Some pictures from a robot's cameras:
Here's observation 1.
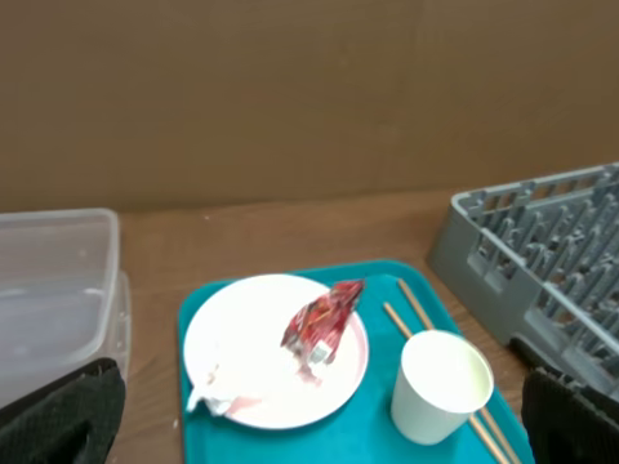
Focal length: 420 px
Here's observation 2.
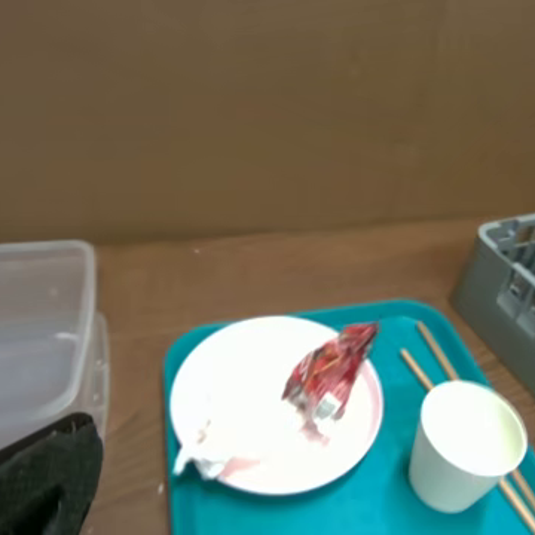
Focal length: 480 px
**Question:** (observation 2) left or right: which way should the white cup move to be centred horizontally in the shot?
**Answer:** Left

